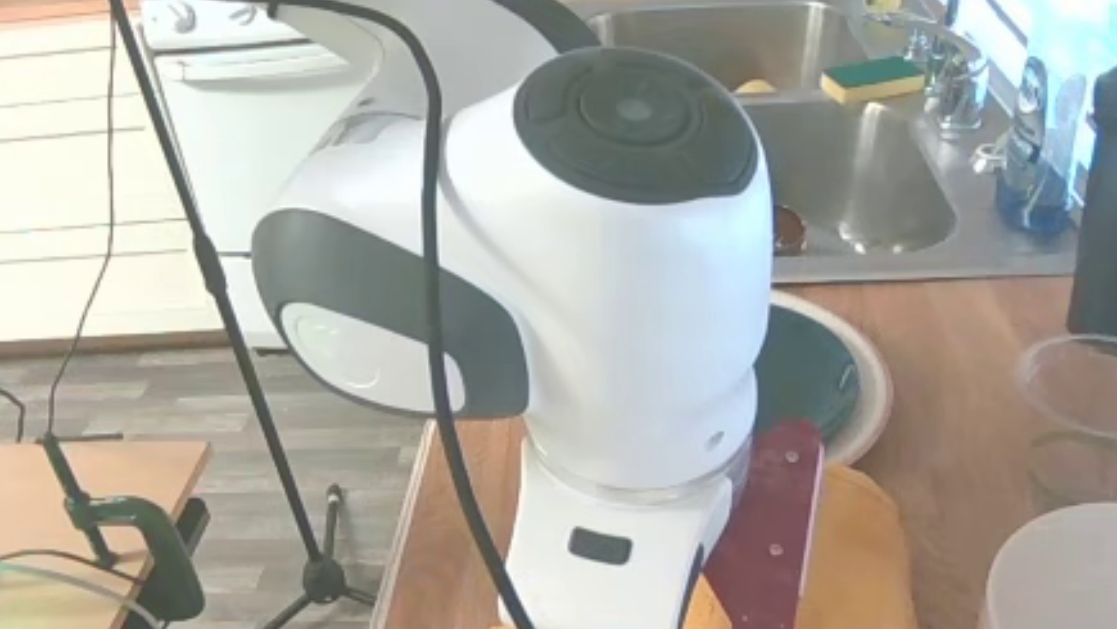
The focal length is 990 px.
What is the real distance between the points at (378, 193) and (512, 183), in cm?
5.2
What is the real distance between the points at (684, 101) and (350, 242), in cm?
11.0
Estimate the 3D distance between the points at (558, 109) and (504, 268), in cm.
5.0
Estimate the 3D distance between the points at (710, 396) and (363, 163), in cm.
13.4
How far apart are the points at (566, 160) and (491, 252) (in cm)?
4.2
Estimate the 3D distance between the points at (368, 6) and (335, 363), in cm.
14.6
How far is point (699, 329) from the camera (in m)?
0.29
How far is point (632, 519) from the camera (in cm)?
35.0
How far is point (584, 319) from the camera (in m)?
0.29
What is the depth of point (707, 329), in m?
0.29
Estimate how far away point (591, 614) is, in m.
0.34
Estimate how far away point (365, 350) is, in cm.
32.5
